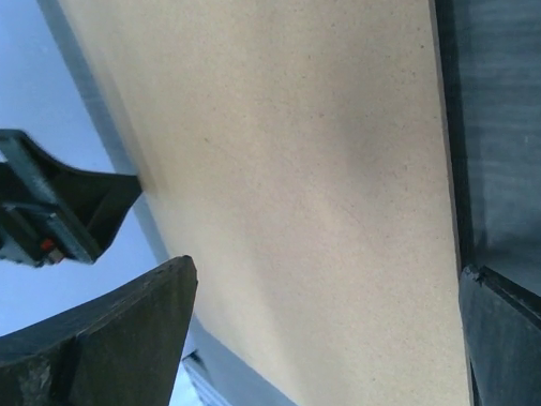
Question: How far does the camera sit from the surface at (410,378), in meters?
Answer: About 0.204m from the camera.

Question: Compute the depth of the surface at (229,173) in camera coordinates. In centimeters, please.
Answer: The camera is 26.3cm from the surface at (229,173).

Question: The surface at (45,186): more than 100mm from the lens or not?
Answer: Yes

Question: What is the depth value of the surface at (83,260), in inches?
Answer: It's roughly 13.4in from the lens.

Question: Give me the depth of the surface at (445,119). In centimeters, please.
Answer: Around 13.1cm.

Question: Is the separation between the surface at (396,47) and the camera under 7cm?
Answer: No

